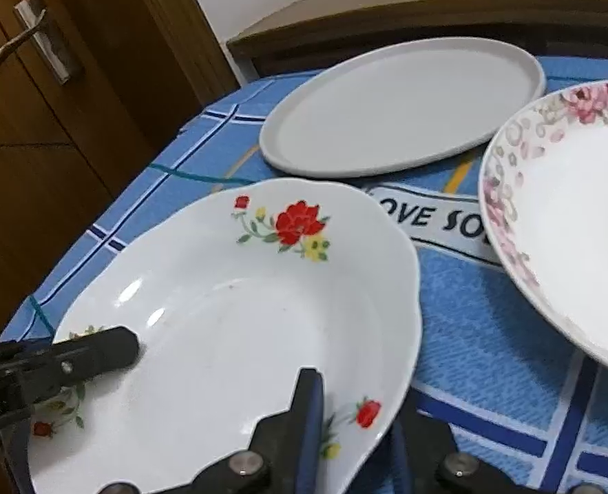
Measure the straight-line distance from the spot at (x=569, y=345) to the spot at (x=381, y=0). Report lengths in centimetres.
~37.8 centimeters

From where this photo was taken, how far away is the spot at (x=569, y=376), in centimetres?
~10.7 centimeters

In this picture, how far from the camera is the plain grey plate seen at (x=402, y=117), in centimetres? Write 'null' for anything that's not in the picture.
~25.7 centimeters

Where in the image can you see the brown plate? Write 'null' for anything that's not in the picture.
null

